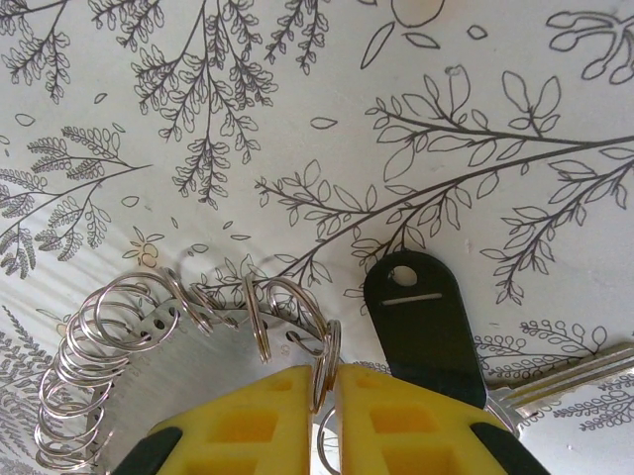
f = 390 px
The distance from the camera to the silver blade near [565, 380] is 8.8 cm.
As far as I can tell, the point at [124, 141] is 9.9 cm from the camera.
A straight line from the silver blade near [565, 380] to the point at [255, 23] would be 10.3 cm long.
From the point at [375, 380] to the point at [524, 413] it is 4.5 cm.
The point at [531, 173] lies at roughly 7.3 cm from the camera.
From the viewpoint of this photo, the point at [427, 337] is 9.3 cm away.
